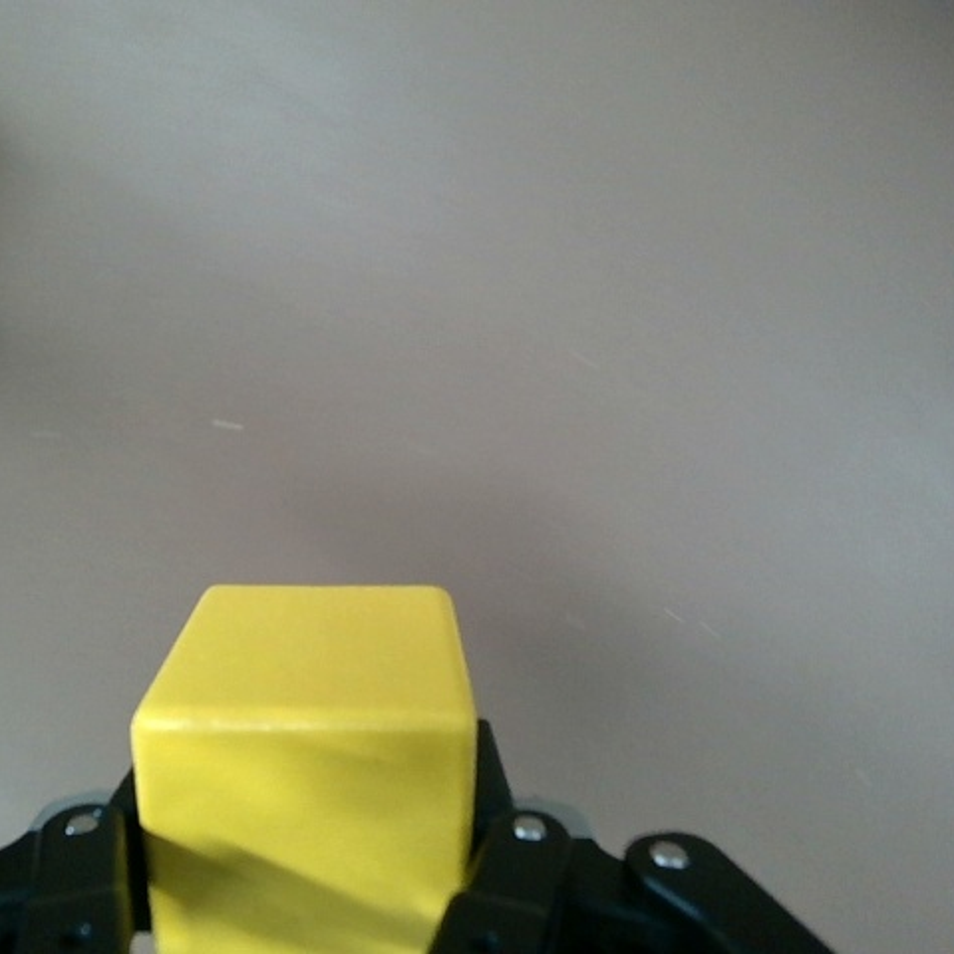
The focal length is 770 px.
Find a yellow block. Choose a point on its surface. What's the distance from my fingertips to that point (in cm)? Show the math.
Where the fingertips would meet: at (331, 760), depth ≈ 16.4 cm
Yellow block: at (305, 724), depth ≈ 11.1 cm
Forward = object depth - fingertip depth = 11.1 - 16.4 = -5.3 cm
Right of the fingertips ≈ 0.0 cm
Down from the fingertips ≈ -2.5 cm
Distance = √(forward² + right² + down²) = √((-5.3)² + 0.0² + (-2.5)²) = 5.9 cm
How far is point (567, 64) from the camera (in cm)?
36.8
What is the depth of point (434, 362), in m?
0.404
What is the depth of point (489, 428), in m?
0.409
